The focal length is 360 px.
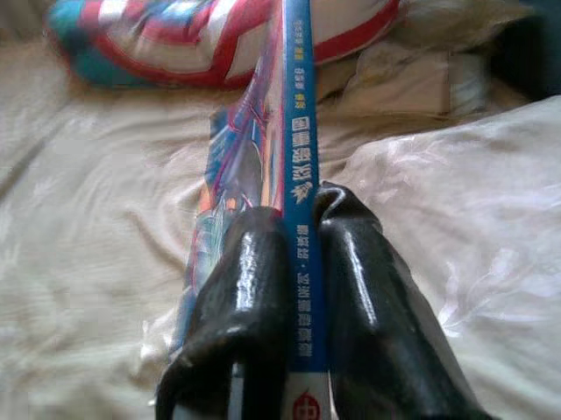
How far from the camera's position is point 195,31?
0.801 meters

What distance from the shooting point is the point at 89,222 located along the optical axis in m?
0.588

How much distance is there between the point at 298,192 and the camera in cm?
8.7

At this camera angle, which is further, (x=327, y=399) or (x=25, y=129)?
(x=25, y=129)

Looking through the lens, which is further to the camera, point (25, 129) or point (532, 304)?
point (25, 129)

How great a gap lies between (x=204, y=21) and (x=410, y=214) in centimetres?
64.8

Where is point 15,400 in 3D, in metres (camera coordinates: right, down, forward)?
(-0.287, 0.212, 0.387)

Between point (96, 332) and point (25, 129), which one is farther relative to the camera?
point (25, 129)

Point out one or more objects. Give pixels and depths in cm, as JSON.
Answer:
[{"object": "thin colourful book", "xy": [294, 132], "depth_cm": 9.5}]

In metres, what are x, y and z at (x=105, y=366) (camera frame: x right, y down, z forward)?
(-0.197, 0.182, 0.400)

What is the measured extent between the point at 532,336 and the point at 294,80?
1.068 ft

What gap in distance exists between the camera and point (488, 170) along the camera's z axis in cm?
43.6

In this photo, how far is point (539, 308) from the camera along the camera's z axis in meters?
0.309

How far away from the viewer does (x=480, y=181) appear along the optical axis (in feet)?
1.396

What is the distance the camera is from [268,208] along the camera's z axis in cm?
8.2

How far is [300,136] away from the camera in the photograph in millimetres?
94

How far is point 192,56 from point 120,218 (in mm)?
442

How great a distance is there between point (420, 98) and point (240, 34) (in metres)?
0.409
